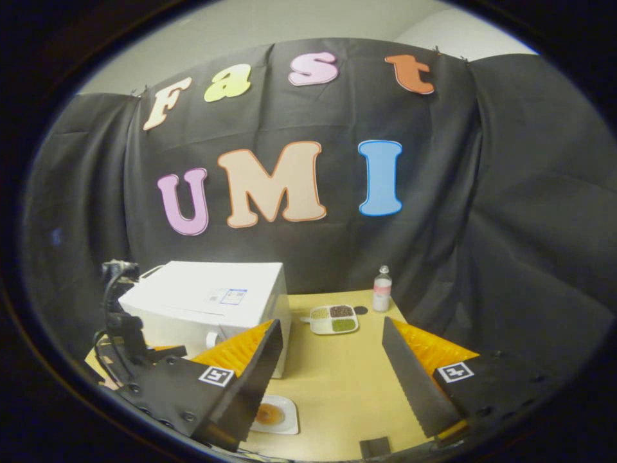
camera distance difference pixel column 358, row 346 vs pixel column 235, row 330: 0.170 metres
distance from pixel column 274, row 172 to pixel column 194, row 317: 0.547 metres
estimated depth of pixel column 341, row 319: 0.604 metres
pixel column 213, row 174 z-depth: 0.680 metres
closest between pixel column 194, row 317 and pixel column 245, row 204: pixel column 194, row 317
